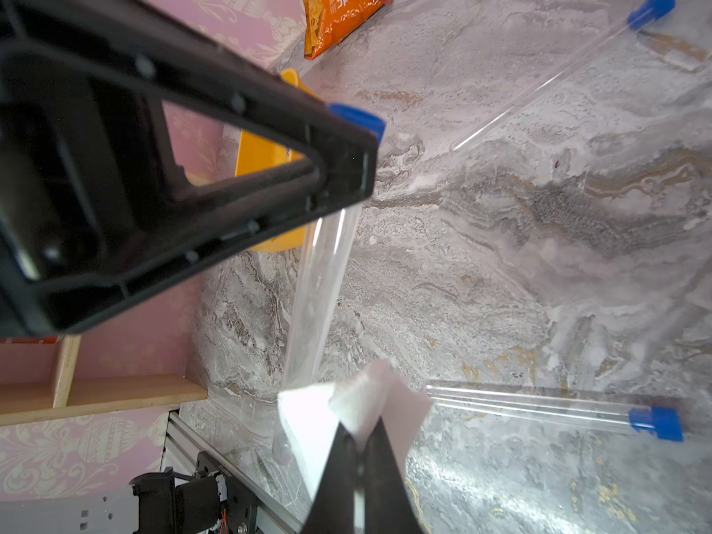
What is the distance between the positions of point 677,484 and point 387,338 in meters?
0.209

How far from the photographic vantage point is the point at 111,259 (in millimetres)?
66

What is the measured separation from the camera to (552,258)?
0.222 meters

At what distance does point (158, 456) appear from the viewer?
692mm

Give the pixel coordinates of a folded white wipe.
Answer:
(307, 421)

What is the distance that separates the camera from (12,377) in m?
0.530

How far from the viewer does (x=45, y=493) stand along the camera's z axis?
0.562 m

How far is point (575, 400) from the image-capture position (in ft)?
0.646

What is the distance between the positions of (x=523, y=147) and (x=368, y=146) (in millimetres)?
234

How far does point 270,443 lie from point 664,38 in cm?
54.2

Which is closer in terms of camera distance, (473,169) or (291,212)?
(291,212)

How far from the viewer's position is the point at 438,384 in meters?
0.267

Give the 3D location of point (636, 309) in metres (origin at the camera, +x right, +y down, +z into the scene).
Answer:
(0.174, 0.024, 0.186)

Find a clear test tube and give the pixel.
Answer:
[321, 286]

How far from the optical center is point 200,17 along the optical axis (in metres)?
0.578

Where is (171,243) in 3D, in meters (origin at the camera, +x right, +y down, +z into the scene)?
(-0.042, -0.005, 0.069)

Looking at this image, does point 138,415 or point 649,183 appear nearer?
point 649,183

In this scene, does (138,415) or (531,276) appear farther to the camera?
(138,415)

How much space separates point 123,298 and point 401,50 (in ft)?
1.342
